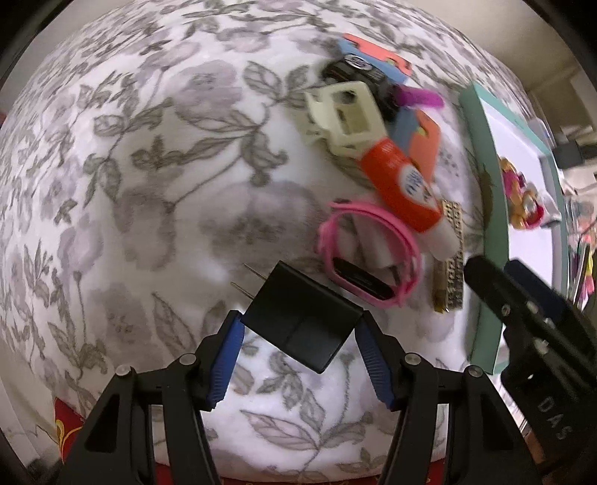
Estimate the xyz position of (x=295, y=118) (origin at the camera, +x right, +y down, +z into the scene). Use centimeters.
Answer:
(-0.1, -9.9, 14.3)

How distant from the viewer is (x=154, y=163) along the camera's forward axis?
13.1cm

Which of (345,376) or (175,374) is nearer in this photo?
(175,374)

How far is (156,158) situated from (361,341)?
17.6 cm

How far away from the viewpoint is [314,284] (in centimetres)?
11.2

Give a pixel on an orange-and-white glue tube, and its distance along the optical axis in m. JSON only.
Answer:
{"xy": [403, 187], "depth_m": 0.100}

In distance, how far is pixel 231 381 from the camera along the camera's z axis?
0.426 ft

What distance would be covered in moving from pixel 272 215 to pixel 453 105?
0.763ft

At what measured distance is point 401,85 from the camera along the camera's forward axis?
0.125 metres

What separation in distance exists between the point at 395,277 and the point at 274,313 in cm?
8.7

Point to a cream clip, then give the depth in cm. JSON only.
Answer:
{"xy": [347, 112], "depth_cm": 12.5}

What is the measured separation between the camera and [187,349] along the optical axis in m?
0.128

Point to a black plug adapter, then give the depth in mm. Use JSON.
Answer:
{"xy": [302, 321], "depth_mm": 109}

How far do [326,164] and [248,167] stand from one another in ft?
0.168

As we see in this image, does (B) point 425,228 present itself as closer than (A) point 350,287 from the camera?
Yes

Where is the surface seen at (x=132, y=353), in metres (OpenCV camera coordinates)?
(-0.118, 0.069, 0.122)

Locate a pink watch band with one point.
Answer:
(368, 257)

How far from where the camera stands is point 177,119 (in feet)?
0.438

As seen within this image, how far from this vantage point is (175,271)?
130 mm

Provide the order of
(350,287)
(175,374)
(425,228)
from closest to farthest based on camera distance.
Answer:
(175,374), (425,228), (350,287)

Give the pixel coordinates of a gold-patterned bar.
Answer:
[450, 261]

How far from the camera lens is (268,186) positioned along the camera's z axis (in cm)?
13.9
